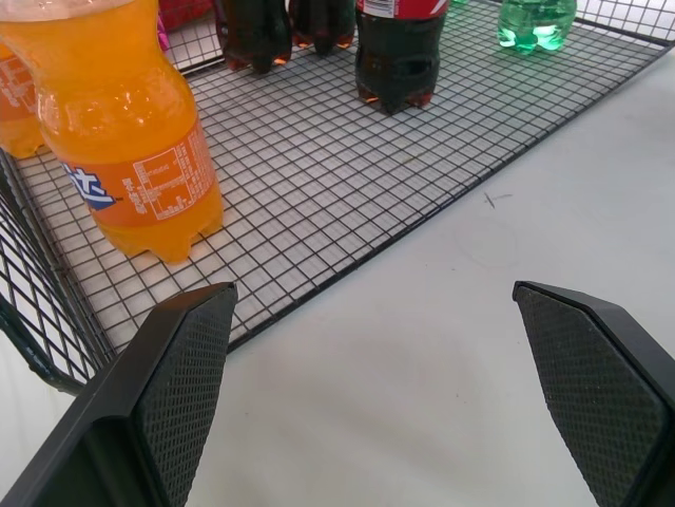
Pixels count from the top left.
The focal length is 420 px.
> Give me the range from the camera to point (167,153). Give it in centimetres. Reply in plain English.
Maybe 17.6 cm.
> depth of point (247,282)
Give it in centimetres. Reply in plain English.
It's about 20.9 cm away.
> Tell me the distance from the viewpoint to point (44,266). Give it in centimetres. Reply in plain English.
21.6 cm, roughly.
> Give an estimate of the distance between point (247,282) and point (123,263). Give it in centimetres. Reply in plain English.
It's about 7.0 cm.
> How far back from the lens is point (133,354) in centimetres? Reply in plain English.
6.7 cm, roughly.
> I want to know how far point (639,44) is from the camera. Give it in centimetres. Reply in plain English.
Estimated at 36.7 cm.
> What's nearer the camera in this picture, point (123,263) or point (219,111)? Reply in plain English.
The nearer one is point (123,263).
